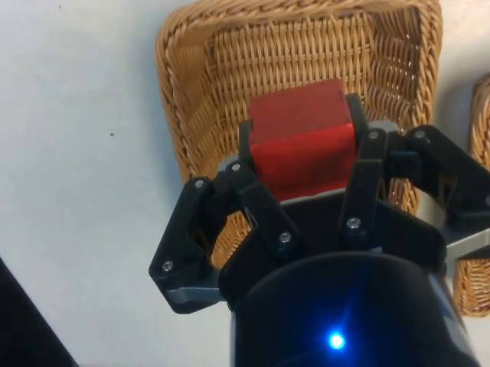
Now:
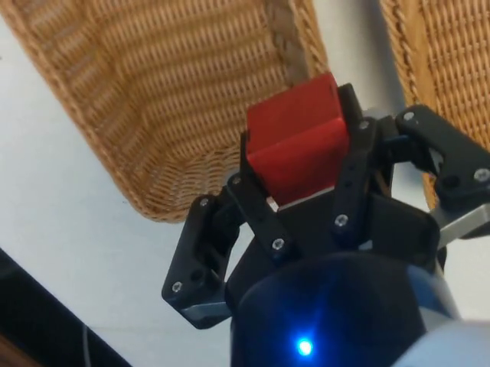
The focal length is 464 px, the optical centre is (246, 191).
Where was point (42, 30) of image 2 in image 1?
[195, 133]
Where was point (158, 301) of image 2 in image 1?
[168, 357]
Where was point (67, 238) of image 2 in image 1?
[104, 293]
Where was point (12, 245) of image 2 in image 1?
[43, 295]
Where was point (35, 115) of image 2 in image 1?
[126, 185]
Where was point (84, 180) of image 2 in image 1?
[146, 244]
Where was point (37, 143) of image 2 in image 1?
[115, 208]
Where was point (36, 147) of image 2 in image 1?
[113, 211]
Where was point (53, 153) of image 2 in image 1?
[127, 218]
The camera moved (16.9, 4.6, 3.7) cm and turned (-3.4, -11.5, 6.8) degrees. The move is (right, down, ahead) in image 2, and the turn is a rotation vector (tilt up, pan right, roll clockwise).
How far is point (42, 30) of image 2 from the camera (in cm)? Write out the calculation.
Match in image 1: (195, 133)
Lens distortion: small
Without the rotation = (195, 133) rotated by (3.4, 11.5, -6.8) degrees = (280, 106)
Parallax in x = 280 − 42 = 238 px
Pixels from centre = 280 − 246 = 34 px
Depth = (focal length × move right − pixels from centre × move ahead) / parallax = (464 × 16.9 − 34 × 3.7) / 238 = (7841.6 − 125.8) / 238 = 7715.8 / 238 = 32.4 cm
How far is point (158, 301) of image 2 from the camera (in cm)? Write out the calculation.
Match in image 1: (168, 357)
Lens distortion: small
Without the rotation = (168, 357) rotated by (3.4, 11.5, -6.8) degrees = (280, 328)
Parallax in x = 280 − 158 = 122 px
Pixels from centre = 280 − 246 = 34 px
Depth = (focal length × move right − pixels from centre × move ahead) / parallax = (464 × 16.9 − 34 × 3.7) / 122 = (7841.6 − 125.8) / 122 = 7715.8 / 122 = 63.2 cm
